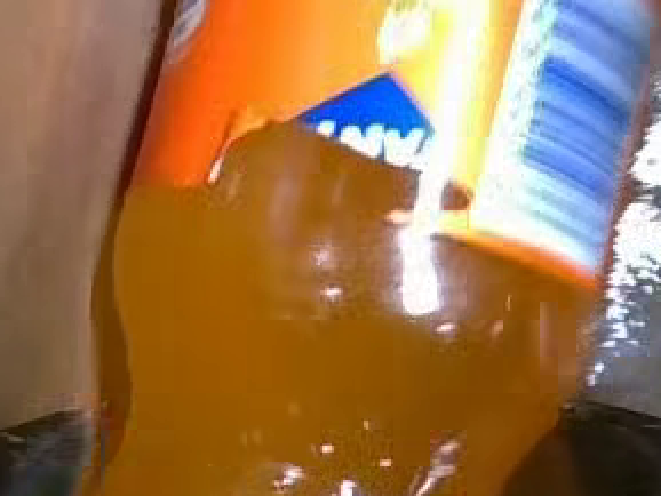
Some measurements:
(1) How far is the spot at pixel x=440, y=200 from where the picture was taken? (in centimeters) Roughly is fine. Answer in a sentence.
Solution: The spot at pixel x=440, y=200 appears at a camera distance of 9 cm.
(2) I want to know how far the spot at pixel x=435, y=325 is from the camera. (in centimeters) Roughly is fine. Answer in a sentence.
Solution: The z-distance from the camera to the spot at pixel x=435, y=325 is 9 cm.
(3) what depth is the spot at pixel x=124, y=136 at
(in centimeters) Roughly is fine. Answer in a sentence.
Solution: The spot at pixel x=124, y=136 sits 11 cm from the camera.
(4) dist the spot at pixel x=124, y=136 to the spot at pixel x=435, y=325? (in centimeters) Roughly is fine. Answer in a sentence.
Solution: Measured in 3D, the distance from the spot at pixel x=124, y=136 to the spot at pixel x=435, y=325 is 4 cm.
